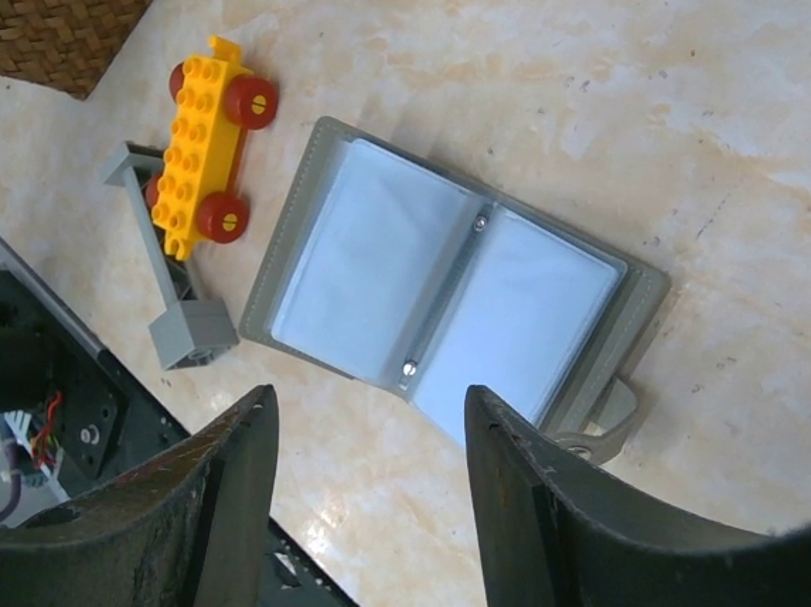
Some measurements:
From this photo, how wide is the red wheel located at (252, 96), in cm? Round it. Best guess: 3 centimetres.
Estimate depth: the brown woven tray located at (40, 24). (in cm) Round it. 36 centimetres.
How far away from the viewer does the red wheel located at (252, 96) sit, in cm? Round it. That's 32 centimetres.
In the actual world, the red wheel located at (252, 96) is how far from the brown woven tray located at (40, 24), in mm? Just about 156 millimetres.
